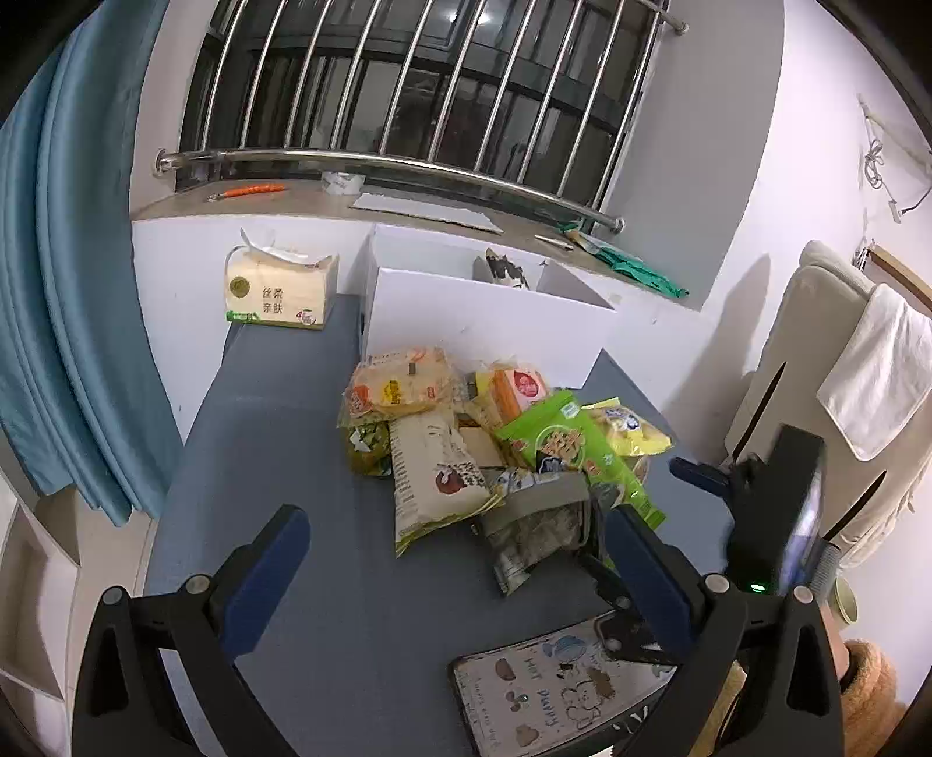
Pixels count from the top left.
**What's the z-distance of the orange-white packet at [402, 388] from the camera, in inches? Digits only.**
10.2

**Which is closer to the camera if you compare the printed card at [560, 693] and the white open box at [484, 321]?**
printed card

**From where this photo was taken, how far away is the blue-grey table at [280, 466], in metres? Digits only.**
0.247

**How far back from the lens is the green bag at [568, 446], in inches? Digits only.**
10.6

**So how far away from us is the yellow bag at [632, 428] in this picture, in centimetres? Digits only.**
31.0

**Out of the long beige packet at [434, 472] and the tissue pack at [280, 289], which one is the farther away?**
tissue pack

